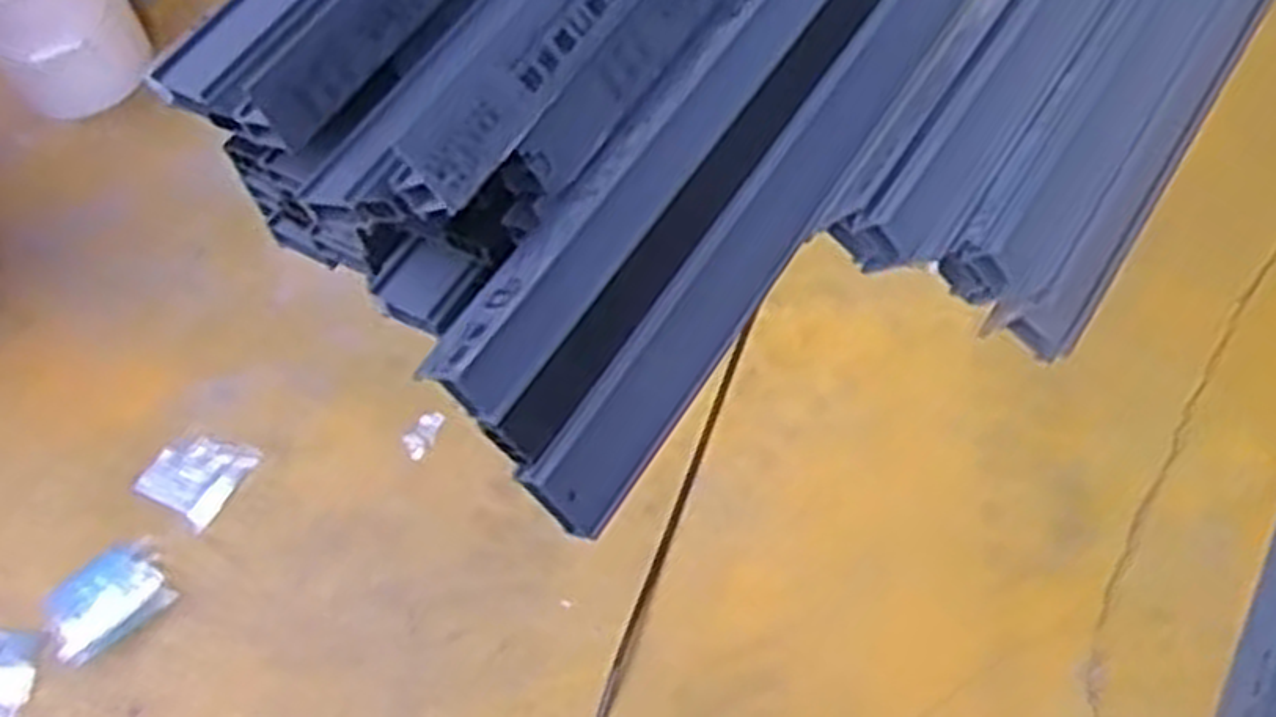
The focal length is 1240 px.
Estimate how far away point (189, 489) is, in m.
1.853
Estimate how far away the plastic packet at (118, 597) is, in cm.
173.3
